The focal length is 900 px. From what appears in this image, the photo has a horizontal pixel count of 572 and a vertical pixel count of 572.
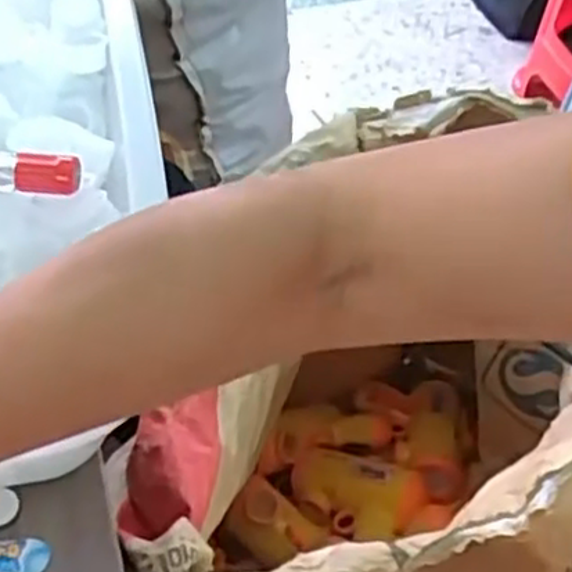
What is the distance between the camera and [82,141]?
44.0 centimetres

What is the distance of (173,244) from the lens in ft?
0.918

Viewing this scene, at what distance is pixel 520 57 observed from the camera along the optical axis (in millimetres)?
1934

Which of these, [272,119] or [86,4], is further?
[272,119]

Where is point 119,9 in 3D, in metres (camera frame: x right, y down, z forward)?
(-0.093, -0.154, 0.492)

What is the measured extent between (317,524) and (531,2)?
4.487 feet

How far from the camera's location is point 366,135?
71.4 cm

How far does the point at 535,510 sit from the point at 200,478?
19.2 centimetres

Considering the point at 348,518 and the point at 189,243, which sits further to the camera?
the point at 348,518

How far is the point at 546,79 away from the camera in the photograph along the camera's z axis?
6.096ft

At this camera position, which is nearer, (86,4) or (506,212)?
(506,212)

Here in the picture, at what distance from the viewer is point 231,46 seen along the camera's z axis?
1.273m

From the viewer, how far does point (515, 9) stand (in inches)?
74.85

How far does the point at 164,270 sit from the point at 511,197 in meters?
0.107

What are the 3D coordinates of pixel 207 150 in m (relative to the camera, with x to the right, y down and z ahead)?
(-0.120, -0.207, 1.358)

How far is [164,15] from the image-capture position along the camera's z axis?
1.102 meters

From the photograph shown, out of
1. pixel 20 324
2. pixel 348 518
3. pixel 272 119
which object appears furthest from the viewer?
pixel 272 119

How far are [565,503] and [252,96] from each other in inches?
40.18

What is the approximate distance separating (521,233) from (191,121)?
1065 mm

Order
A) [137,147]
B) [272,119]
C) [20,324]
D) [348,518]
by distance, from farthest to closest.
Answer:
1. [272,119]
2. [348,518]
3. [137,147]
4. [20,324]

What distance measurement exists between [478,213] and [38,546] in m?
0.235

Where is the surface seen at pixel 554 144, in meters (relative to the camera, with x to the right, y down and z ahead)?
(0.078, -0.041, 0.260)

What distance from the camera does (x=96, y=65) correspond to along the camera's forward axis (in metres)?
0.484
